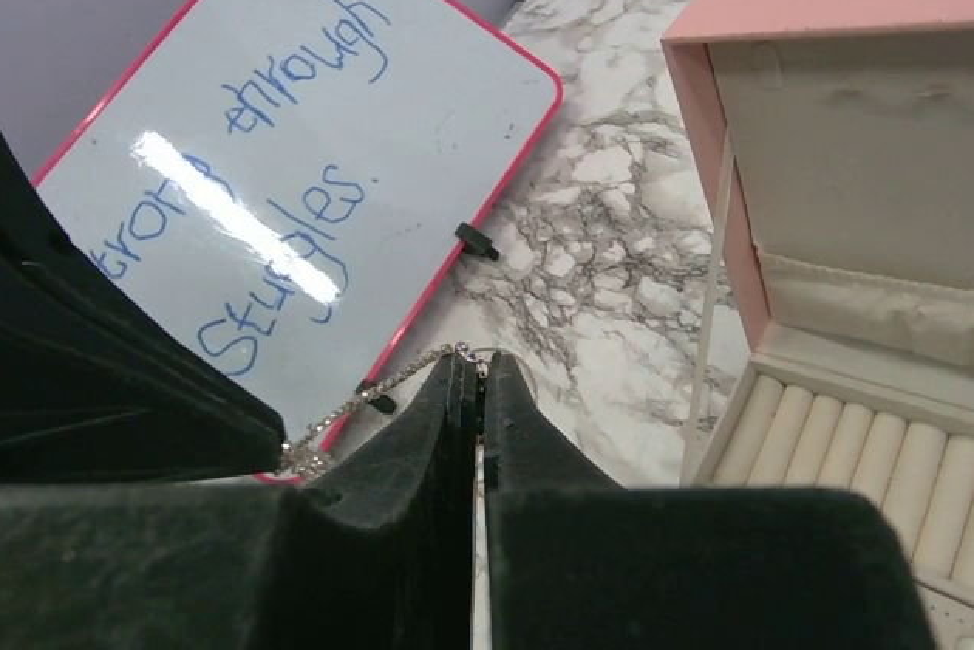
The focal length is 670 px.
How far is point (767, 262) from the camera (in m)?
0.293
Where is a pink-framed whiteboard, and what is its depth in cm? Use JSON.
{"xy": [323, 116], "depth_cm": 55.2}
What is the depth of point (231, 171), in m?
0.532
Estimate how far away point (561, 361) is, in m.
0.480
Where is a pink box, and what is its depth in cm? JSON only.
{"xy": [934, 123], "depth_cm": 20.4}
